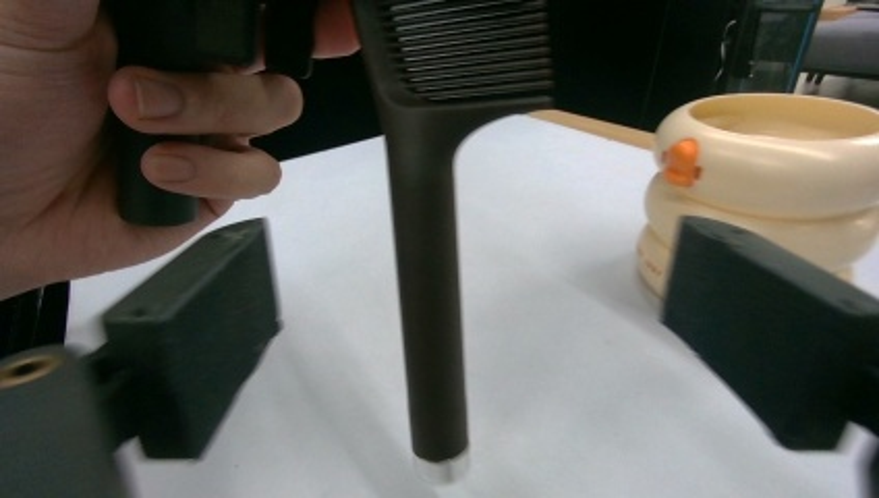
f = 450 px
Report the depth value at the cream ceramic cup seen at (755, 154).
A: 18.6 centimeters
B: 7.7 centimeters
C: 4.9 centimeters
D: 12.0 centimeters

A

